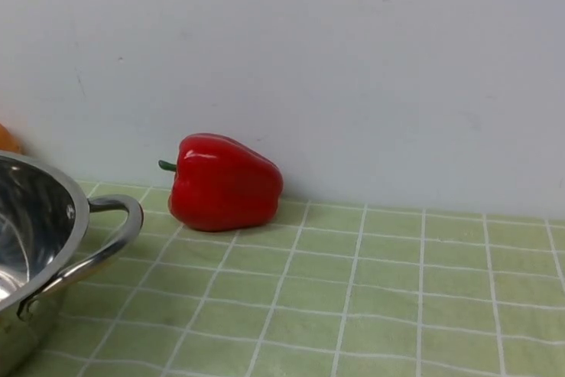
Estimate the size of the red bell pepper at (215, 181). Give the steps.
Physical span: about 8.3 cm
Edge pixels: (172, 188), (279, 171)
Span in the image = sqrt((279 - 172)^2 + (188 - 171)^2) = 108 px
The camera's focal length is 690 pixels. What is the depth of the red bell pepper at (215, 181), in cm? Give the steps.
Distance from the camera = focal length * physical span / span in the image = 690 * 8.3 / 108 = 53.0 cm
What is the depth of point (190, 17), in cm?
51.6
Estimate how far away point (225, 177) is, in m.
0.507
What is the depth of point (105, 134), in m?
0.594
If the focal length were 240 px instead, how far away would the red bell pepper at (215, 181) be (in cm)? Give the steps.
Distance from the camera = focal length * physical span / span in the image = 240 * 8.3 / 108 = 18.4 cm
